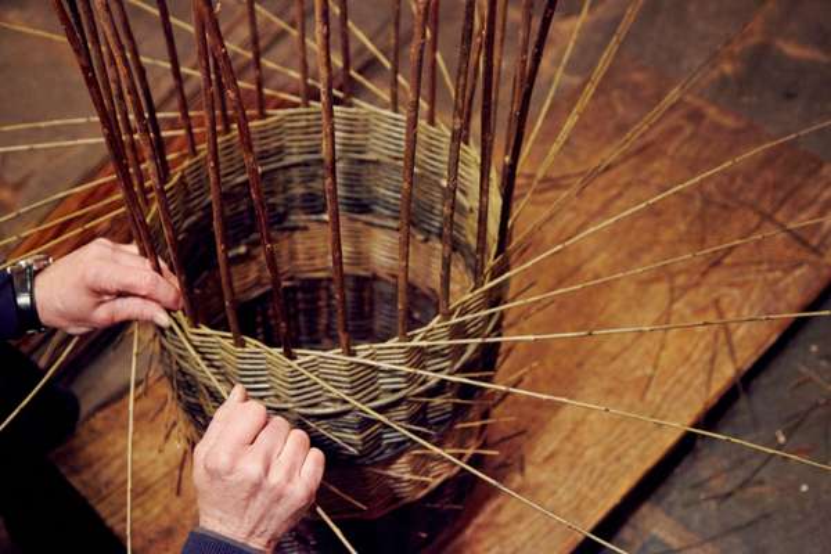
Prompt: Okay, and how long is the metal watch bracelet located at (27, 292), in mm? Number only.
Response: 65

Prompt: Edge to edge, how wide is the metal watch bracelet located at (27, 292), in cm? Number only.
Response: 1.7

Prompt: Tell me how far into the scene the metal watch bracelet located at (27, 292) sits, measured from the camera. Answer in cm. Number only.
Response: 124.9

